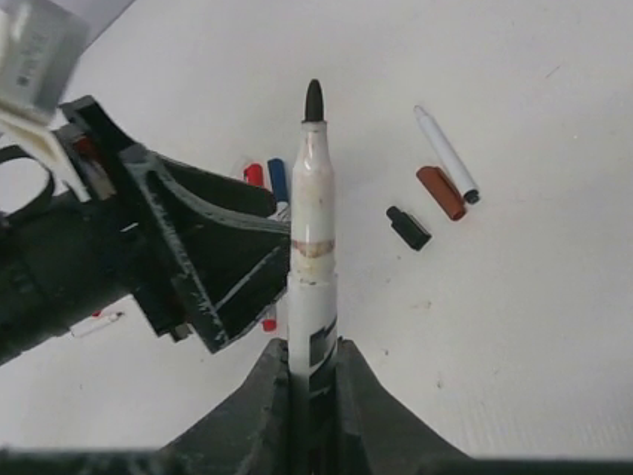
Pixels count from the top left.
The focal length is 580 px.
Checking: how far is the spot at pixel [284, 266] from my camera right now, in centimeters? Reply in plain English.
The camera is 29.1cm from the spot at pixel [284, 266].
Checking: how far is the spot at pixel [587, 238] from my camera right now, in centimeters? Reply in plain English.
The camera is 31.0cm from the spot at pixel [587, 238].
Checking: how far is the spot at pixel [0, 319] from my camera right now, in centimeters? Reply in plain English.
The camera is 24.0cm from the spot at pixel [0, 319].
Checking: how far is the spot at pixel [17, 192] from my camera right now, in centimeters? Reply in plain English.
The camera is 81.1cm from the spot at pixel [17, 192].
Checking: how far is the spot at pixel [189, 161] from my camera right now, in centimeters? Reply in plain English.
The camera is 56.0cm from the spot at pixel [189, 161].
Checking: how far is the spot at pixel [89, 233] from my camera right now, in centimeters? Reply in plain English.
The camera is 24.6cm from the spot at pixel [89, 233].
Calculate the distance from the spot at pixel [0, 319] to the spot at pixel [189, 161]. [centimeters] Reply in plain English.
My estimate is 33.8cm.
